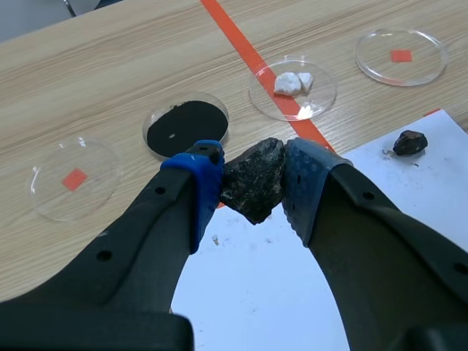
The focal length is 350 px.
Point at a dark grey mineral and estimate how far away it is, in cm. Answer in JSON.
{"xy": [252, 191], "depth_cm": 13.0}
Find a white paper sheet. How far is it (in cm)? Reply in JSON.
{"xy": [255, 296], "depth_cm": 25.5}
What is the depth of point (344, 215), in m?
0.096
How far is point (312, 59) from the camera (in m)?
0.395
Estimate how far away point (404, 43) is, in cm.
39.1
